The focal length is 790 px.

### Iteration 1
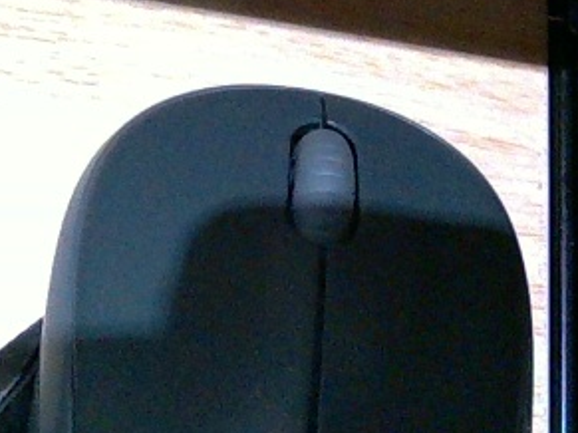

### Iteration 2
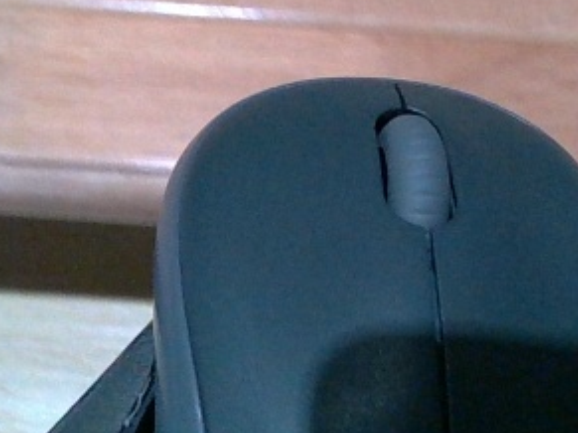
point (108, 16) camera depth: 18.5 cm
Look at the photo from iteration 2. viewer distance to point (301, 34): 18.3 cm
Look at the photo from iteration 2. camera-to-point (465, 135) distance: 9.7 cm
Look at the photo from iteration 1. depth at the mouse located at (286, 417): 8.3 cm
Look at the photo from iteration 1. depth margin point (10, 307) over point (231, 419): 3.1 cm
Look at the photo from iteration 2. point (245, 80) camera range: 17.7 cm
